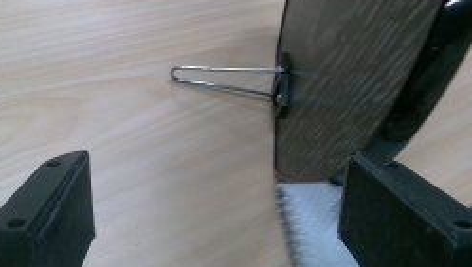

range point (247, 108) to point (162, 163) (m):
0.075
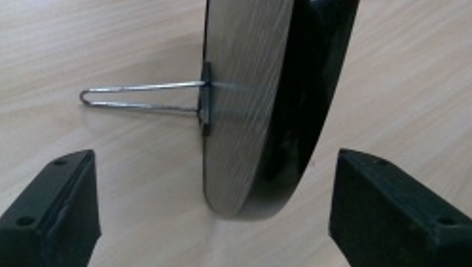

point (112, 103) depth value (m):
0.240
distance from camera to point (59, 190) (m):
0.077
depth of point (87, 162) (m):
0.095
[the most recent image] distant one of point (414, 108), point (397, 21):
point (397, 21)
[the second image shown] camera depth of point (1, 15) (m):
0.244
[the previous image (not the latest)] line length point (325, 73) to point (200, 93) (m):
0.094
